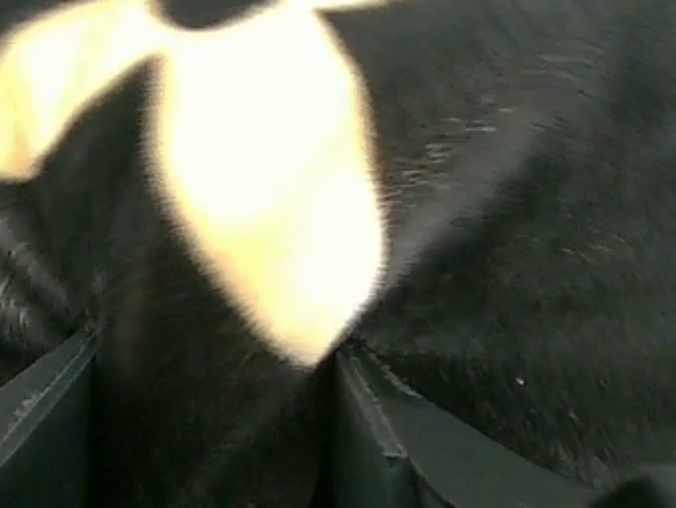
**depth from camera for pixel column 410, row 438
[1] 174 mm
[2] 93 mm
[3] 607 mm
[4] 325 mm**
[2]

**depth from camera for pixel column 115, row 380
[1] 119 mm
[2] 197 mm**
[1]

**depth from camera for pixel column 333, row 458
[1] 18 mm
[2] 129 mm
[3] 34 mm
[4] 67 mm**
[2]

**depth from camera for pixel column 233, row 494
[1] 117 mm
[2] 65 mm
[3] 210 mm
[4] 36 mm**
[1]

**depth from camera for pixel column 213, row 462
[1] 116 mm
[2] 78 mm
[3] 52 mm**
[1]

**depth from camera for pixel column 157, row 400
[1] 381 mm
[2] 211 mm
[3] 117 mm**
[3]

